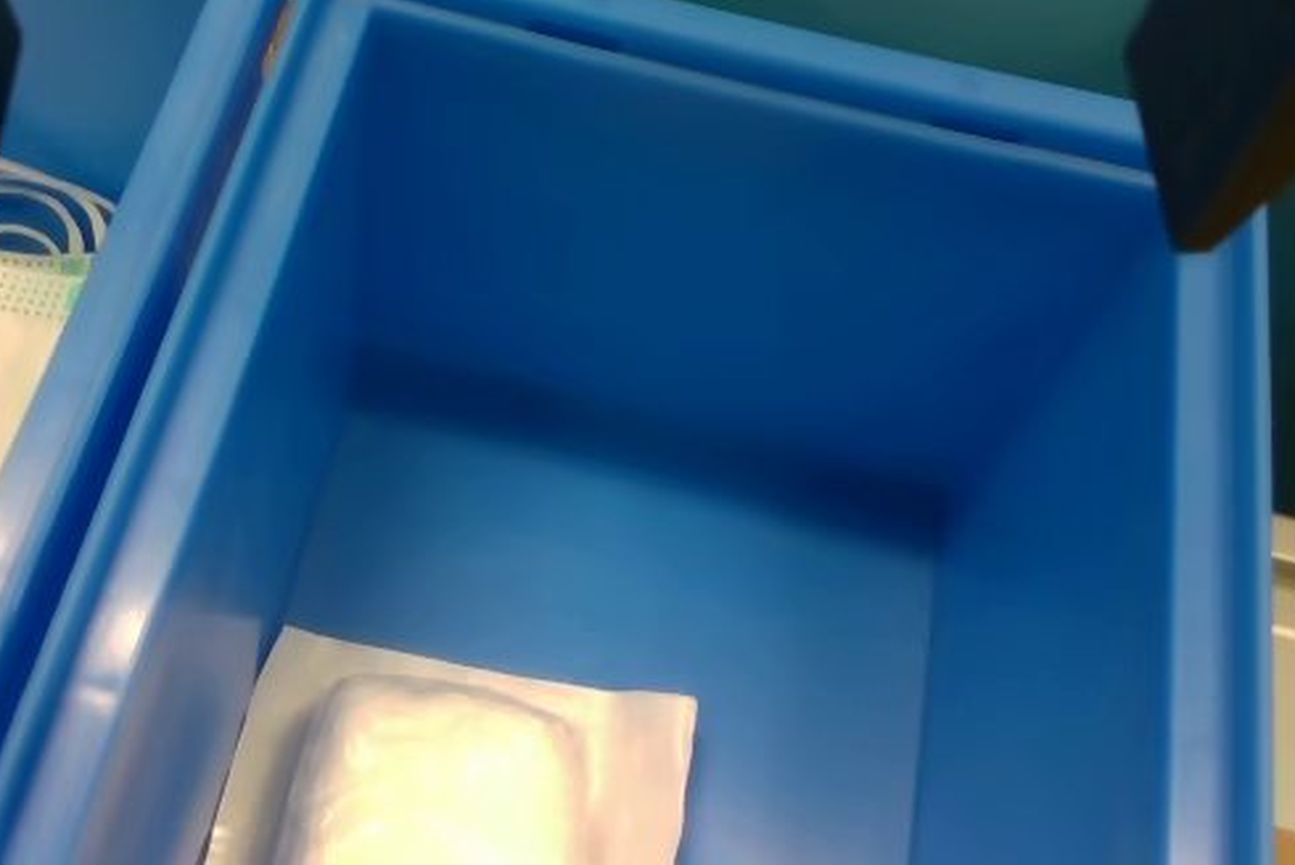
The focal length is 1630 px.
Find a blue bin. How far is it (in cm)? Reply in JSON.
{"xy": [630, 342], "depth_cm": 33.6}
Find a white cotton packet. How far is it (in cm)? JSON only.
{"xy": [379, 757], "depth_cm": 29.1}
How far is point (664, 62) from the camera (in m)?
0.263
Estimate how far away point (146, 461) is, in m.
0.215
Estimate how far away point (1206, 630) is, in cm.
22.6
